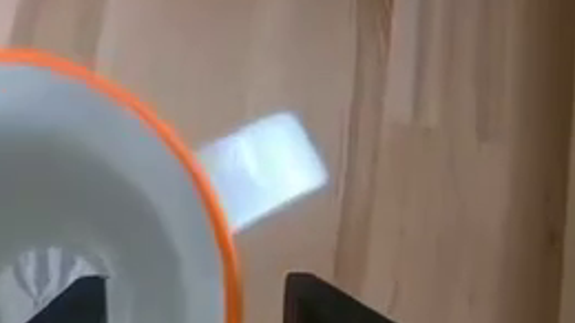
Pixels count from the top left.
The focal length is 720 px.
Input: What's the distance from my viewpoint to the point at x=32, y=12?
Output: The point at x=32, y=12 sits about 22.4 cm away.
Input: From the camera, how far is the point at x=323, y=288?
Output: Somewhere near 10.4 cm.
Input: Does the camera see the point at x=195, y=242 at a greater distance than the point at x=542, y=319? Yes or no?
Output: No.
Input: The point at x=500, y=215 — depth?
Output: The point at x=500, y=215 sits about 24.8 cm away.
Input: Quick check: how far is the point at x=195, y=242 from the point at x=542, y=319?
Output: Straight line: 15.9 cm.
